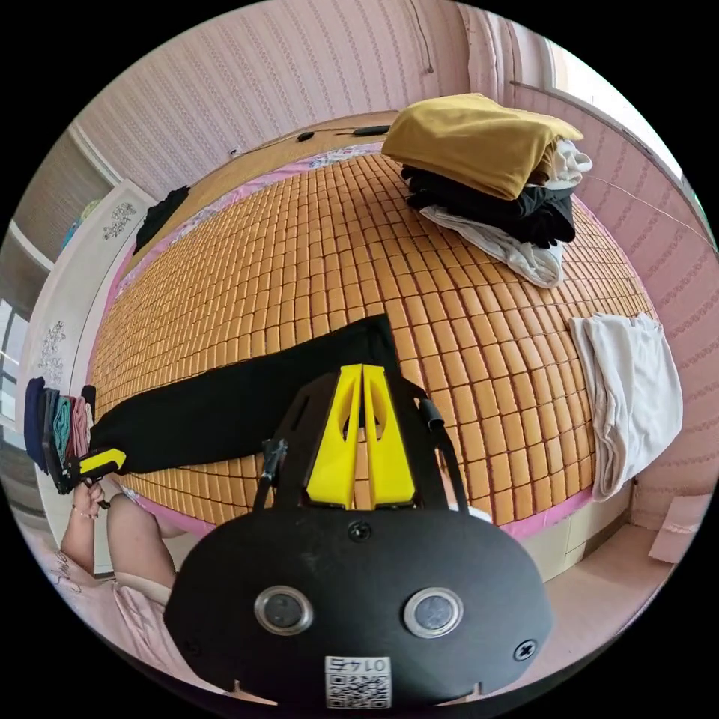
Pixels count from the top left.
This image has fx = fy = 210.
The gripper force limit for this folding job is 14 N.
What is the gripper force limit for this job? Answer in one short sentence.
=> The gripper force limit is 14 N.
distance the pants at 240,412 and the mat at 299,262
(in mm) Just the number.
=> 251
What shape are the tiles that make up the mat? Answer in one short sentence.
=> The tiles are small rectangles with rounded edges.
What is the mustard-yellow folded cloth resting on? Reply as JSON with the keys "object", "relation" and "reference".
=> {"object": "mustard-yellow folded cloth", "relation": "on top of", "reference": "stack of black and white clothes"}
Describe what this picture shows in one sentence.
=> A fisheye view shows a black gripper with yellow fingers over a bed covered by a tan tiled mat, with folded clothes, a black garment laid out, and a person holding another yellow-tipped gripper at the left.
